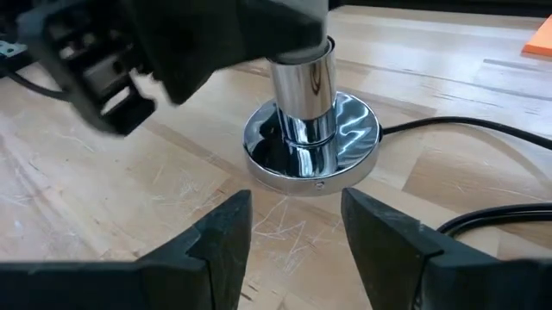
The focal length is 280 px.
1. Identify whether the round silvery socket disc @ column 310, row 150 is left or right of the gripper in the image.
right
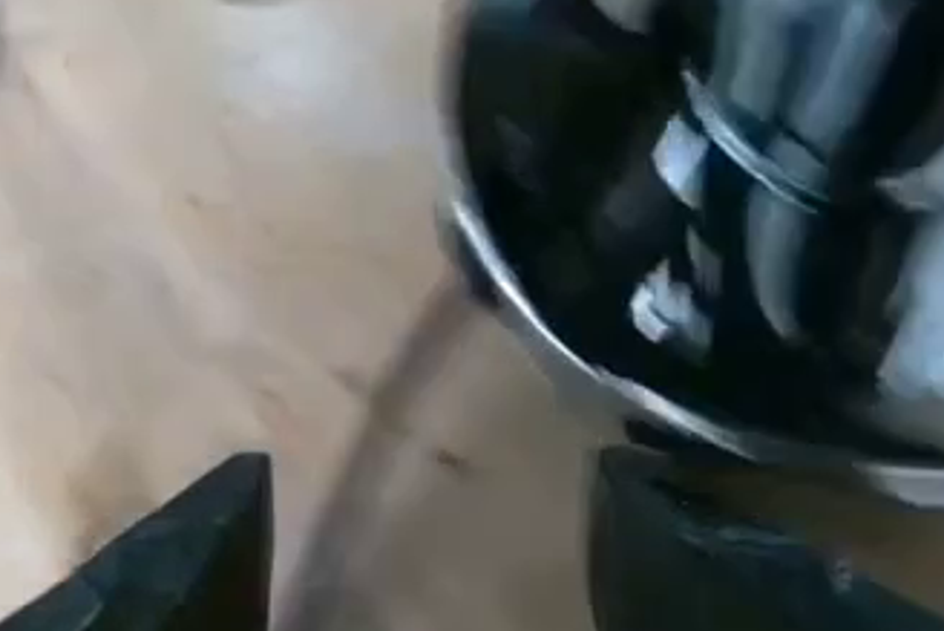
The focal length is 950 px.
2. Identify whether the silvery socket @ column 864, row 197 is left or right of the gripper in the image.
right
